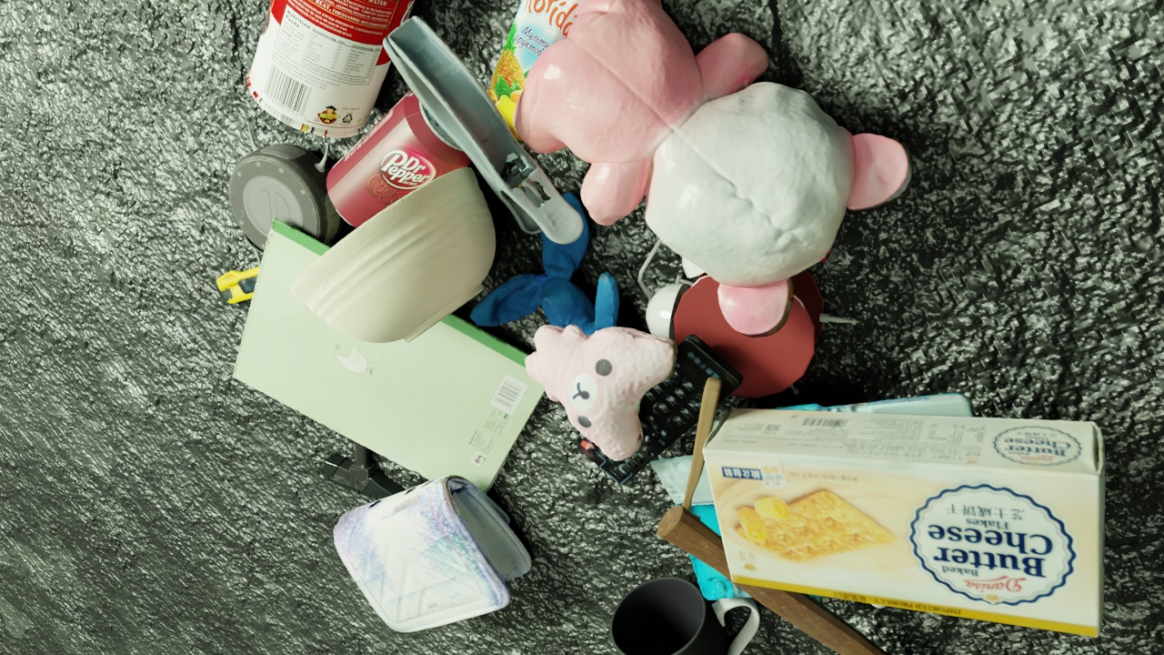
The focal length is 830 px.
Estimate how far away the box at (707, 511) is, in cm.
58.8
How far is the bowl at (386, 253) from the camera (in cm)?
58.5
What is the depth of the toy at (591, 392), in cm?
54.8
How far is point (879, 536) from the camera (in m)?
0.46
